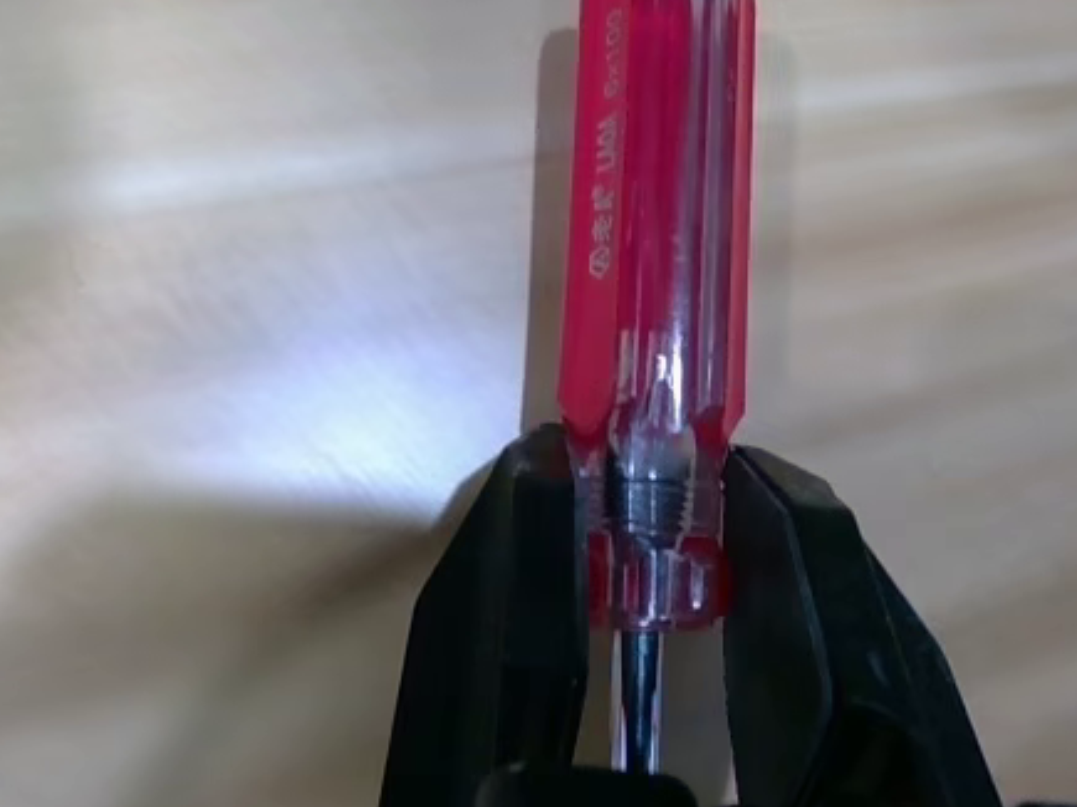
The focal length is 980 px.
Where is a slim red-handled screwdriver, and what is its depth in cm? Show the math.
Pixel: (657, 243)
Edge pixels: (564, 342), (744, 347)
Apparent size = √((744 − 564)² + (347 − 342)²) = 180 px
Real size ≈ 2.1 cm
Depth = focal length × real size / apparent size = 980 × 2.1 / 180 = 11.4 cm
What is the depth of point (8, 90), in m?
0.120
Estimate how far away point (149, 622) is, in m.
0.112
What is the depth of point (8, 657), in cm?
10.9
